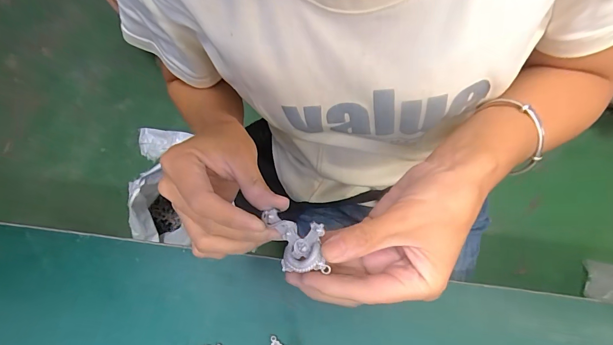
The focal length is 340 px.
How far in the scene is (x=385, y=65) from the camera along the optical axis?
24.0cm

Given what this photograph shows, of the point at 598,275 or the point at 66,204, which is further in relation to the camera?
the point at 66,204

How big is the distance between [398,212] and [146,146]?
33.29 inches

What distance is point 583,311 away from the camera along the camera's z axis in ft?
1.203

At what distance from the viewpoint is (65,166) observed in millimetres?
1341

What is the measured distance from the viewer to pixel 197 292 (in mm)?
365

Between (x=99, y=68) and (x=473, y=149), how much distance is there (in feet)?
4.709

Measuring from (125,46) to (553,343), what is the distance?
1.476 meters

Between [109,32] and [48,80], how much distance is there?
0.962ft

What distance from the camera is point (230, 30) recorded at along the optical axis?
0.236 meters

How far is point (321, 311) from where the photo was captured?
0.371 m

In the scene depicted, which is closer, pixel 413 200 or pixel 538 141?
pixel 413 200

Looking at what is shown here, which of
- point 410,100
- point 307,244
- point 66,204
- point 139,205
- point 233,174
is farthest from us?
point 66,204

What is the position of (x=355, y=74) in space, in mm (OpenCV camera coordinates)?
(35, -72, 248)

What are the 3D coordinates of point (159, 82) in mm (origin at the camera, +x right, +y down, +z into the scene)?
(-541, -329, 1231)

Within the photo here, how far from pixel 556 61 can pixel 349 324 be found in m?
0.325

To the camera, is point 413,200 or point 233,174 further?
point 233,174

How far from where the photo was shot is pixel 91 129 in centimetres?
114.6

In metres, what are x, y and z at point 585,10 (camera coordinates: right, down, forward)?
(0.197, -0.114, 0.245)

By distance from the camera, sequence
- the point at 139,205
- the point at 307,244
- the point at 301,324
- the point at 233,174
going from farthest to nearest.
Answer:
the point at 139,205, the point at 301,324, the point at 233,174, the point at 307,244

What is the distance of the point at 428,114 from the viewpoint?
264 millimetres

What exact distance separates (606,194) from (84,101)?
6.017ft

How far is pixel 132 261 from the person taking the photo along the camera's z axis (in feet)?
1.230
